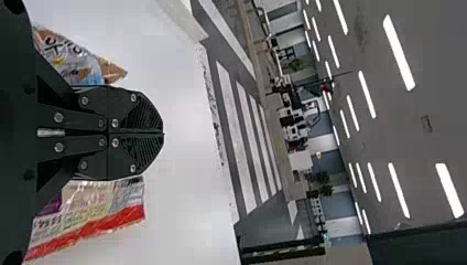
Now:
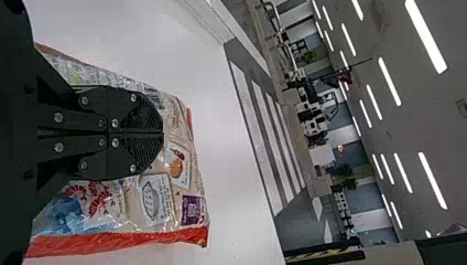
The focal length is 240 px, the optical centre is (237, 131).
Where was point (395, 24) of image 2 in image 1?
[375, 41]
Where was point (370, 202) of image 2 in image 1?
[344, 209]
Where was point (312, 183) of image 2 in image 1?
[289, 188]
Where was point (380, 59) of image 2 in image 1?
[360, 72]
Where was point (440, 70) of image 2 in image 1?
[409, 87]
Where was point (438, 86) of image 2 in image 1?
[408, 102]
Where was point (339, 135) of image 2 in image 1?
[319, 142]
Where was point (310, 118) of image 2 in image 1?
[291, 124]
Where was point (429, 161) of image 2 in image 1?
[397, 172]
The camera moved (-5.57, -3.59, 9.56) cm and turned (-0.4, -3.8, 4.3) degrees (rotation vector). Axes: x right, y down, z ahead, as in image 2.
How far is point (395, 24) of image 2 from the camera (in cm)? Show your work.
Same point in image 1: (375, 41)
Lens distortion: small
With the camera's turn undone = (375, 41) rotated by (0.4, 3.8, -4.3) degrees = (390, 24)
Shift in x = 390 - 395 = -5 px, too small to triangulate
Depth by eye ≈ 443.3 cm
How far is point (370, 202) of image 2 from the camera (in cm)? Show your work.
Same point in image 1: (344, 209)
Lens distortion: small
With the camera's turn undone = (344, 209) rotated by (0.4, 3.8, -4.3) degrees = (369, 201)
Shift in x = 369 - 370 = -1 px, too small to triangulate
Depth by eye ≈ 1396.1 cm
